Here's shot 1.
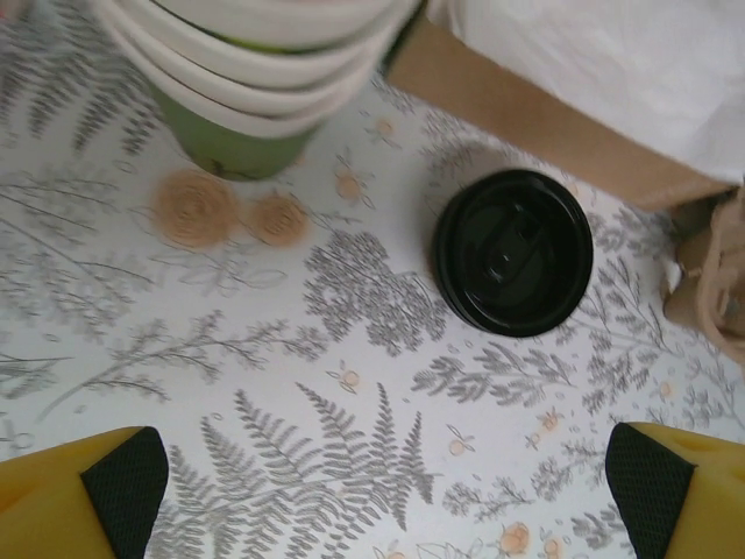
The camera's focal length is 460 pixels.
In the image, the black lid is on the right.
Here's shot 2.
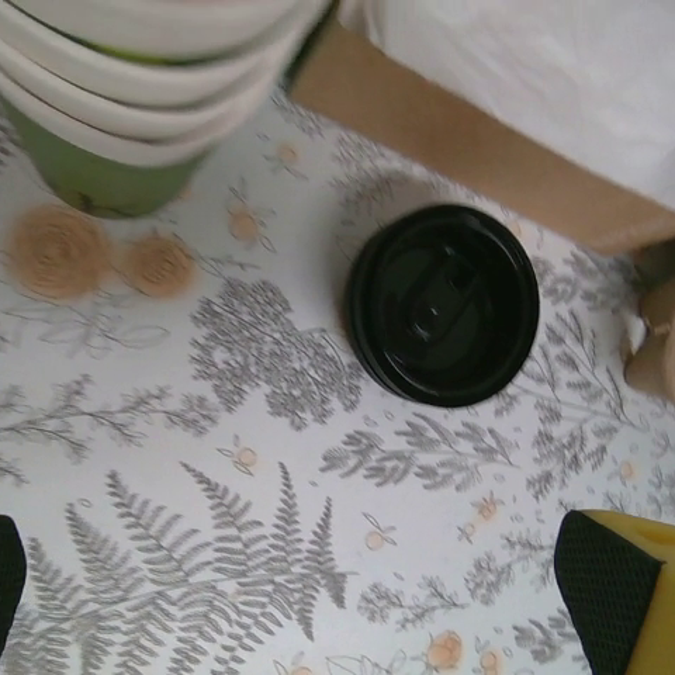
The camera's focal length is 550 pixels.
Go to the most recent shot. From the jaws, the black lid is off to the right as seen in the photo.
